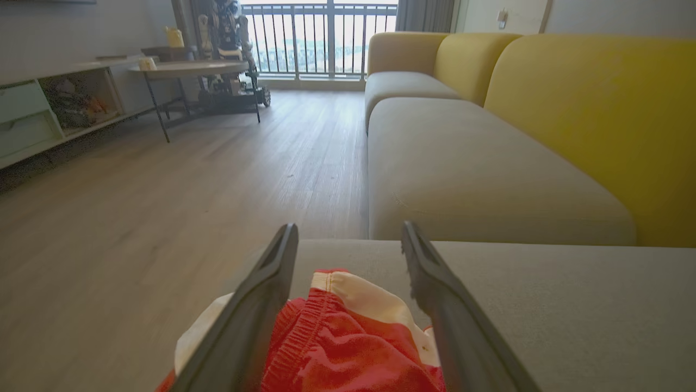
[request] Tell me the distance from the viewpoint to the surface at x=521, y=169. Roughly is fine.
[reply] The surface at x=521, y=169 sits about 67 centimetres away.
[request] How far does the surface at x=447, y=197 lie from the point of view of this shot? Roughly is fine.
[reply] Close to 58 centimetres.
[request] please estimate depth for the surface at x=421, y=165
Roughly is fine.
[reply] 69 centimetres, roughly.
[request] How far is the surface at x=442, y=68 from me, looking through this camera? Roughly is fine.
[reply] Close to 221 centimetres.
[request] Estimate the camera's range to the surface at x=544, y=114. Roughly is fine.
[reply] Maybe 95 centimetres.
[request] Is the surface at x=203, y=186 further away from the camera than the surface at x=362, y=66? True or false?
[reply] false
